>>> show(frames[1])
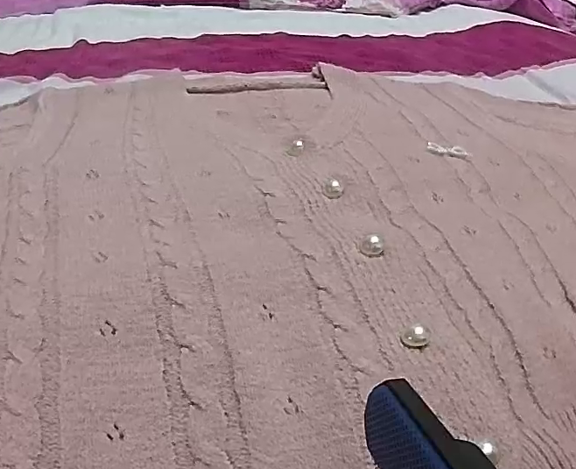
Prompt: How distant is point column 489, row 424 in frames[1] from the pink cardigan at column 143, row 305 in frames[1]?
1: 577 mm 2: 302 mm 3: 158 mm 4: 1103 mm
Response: 3

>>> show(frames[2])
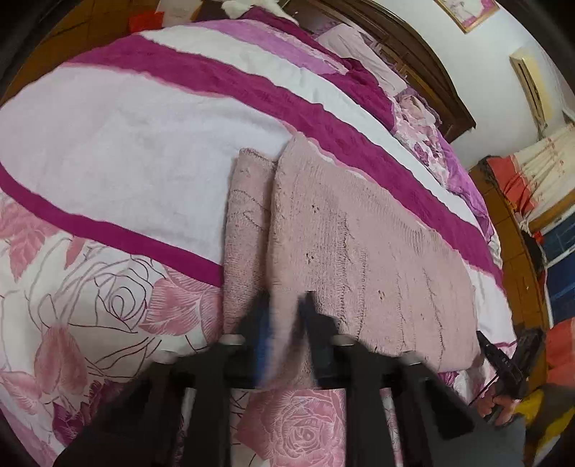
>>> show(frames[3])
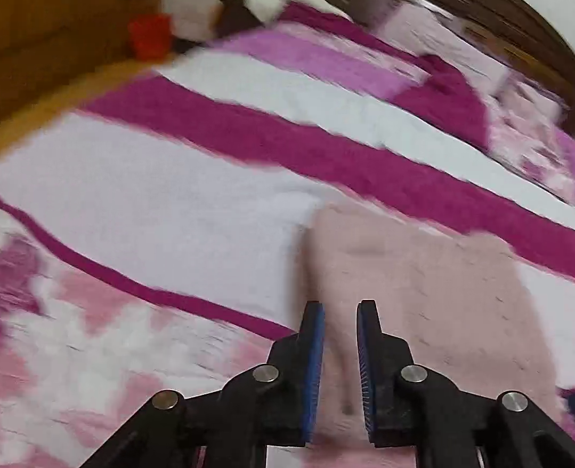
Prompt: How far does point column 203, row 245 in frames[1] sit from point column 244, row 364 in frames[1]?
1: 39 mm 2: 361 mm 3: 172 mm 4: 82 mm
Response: 4

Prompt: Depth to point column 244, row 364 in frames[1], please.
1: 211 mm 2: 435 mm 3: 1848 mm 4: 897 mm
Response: 1

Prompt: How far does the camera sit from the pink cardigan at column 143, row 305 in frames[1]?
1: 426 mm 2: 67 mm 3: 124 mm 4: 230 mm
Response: 4

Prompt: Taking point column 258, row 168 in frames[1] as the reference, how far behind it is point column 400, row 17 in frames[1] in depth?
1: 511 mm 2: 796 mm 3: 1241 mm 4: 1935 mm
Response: 1

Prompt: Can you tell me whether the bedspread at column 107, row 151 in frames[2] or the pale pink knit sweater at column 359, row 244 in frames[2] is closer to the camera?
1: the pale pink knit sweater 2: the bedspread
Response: 2

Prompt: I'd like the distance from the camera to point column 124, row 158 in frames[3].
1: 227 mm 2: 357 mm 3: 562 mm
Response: 2

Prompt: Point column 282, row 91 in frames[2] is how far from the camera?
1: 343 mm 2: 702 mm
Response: 1

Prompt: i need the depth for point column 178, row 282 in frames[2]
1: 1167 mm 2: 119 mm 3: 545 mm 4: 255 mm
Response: 2

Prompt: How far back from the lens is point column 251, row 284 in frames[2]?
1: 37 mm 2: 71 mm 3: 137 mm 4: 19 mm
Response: 3

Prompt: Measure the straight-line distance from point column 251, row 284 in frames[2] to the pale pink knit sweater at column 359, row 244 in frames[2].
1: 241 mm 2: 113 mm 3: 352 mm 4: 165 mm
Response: 2

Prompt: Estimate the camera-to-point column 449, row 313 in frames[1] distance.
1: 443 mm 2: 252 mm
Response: 2

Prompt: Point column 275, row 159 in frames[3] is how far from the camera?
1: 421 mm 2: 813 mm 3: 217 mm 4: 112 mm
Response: 1

